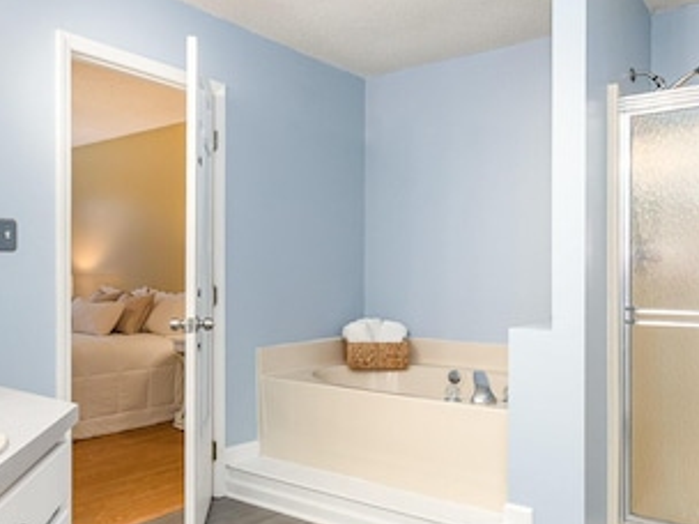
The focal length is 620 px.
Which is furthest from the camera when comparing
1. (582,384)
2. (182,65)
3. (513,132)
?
(513,132)

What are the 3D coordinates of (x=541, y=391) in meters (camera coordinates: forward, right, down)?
(2.34, 0.72, 0.49)

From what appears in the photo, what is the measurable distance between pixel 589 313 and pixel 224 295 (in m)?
1.77

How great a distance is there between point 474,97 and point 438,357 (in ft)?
5.18

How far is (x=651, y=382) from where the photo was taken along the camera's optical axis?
2.43 meters

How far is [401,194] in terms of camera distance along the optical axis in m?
4.00

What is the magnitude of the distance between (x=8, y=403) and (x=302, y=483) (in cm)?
170

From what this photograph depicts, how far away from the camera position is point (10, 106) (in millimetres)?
2330

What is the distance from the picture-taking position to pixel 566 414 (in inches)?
89.5

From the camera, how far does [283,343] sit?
3.53 meters

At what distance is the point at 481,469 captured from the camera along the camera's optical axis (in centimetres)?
259

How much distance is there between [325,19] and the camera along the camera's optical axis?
3.21 metres

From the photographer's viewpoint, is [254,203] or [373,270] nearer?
[254,203]

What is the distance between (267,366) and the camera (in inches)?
134

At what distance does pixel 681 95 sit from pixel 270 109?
2038 millimetres

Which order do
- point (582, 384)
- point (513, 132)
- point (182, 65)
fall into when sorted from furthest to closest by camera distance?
point (513, 132), point (182, 65), point (582, 384)

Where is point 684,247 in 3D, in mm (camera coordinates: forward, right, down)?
(2382, 1275, -56)

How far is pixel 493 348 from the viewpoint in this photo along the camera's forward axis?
361 centimetres

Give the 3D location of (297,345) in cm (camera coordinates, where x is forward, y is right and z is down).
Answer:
(358, -30, 48)

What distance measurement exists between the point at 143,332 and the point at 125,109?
192 centimetres

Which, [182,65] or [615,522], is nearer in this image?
[615,522]

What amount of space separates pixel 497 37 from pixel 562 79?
1.29 metres

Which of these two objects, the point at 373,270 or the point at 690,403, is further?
the point at 373,270
